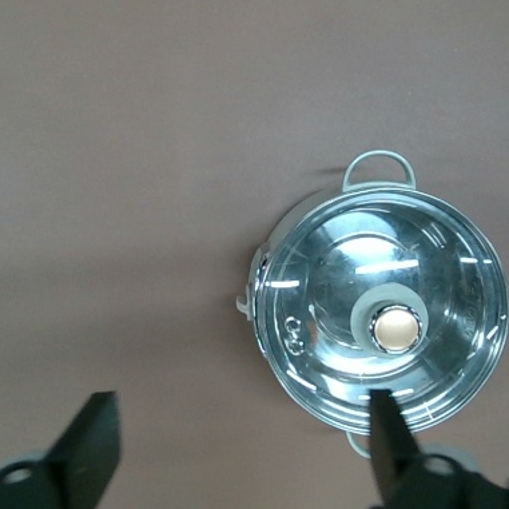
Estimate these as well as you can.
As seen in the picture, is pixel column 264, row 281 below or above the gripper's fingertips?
above
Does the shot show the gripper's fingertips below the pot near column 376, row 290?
yes
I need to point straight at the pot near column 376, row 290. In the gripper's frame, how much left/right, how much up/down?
10.2cm to the right / 3.9cm down
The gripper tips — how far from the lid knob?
29.7cm
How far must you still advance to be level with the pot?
29.5cm
